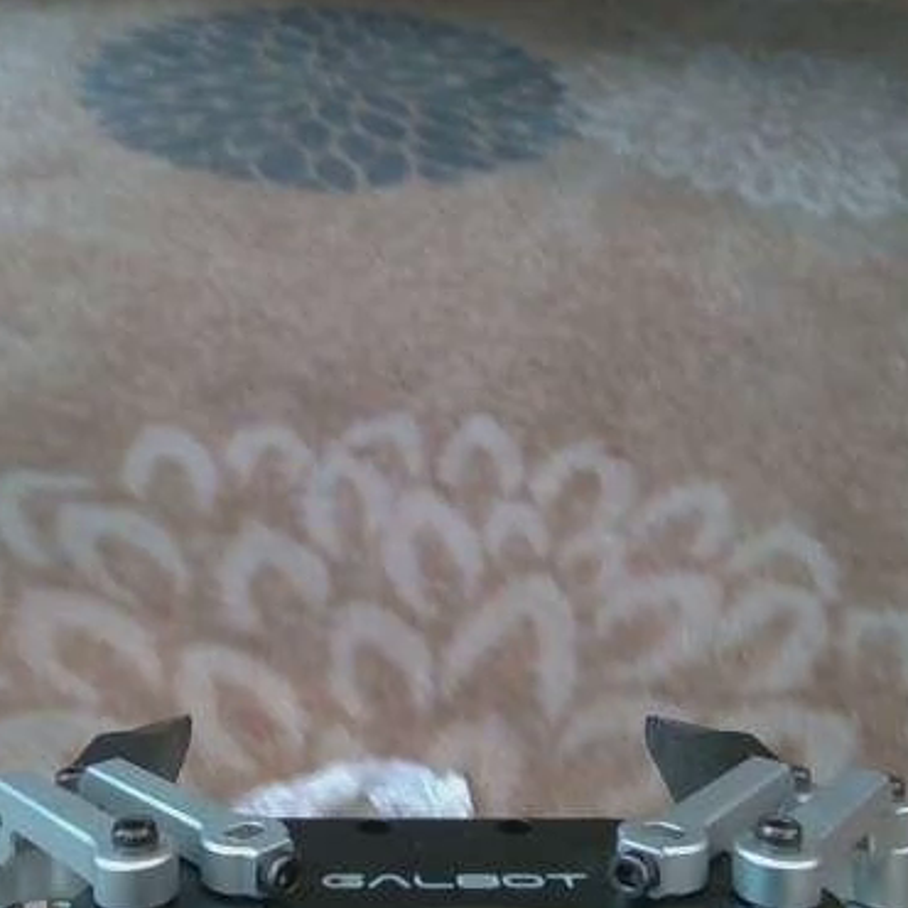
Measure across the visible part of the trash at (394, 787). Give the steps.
Real span ~ 6.2 cm
Edge pixels: (261, 787), (469, 787)
Span in the image = 469 - 261 = 208 px
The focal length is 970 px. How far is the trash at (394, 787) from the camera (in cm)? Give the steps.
Depth = focal length * real span / span in the image = 970 * 6.2 / 208 = 28.9 cm
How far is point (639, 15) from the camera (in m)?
0.881
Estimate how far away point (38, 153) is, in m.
0.600
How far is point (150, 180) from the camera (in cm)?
58.0
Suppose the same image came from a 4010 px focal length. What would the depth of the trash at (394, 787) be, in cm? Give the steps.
Depth = focal length * real span / span in the image = 4010 * 6.2 / 208 = 119.5 cm
